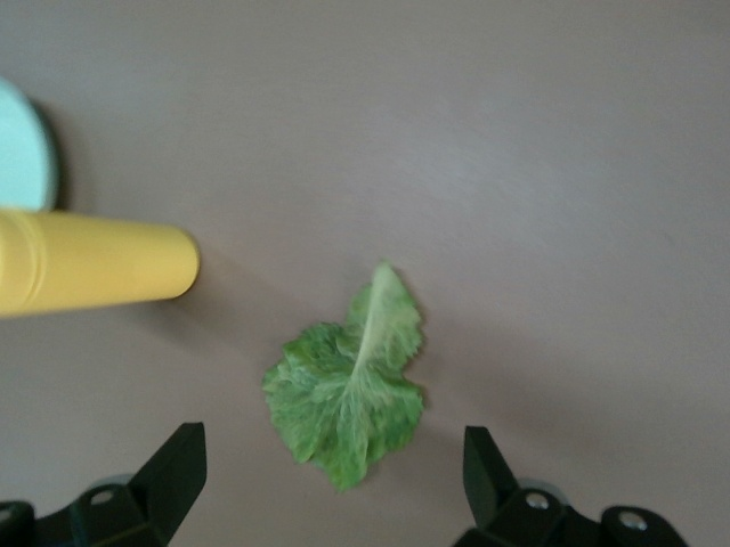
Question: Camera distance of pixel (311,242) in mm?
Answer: 349 millimetres

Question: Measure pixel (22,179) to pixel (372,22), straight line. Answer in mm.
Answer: 365 millimetres

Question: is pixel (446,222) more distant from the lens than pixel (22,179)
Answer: no

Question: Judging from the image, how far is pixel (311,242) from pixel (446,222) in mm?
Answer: 106 millimetres

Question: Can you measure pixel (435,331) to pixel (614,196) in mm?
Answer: 150 millimetres

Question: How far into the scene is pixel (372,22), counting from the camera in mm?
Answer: 329 millimetres

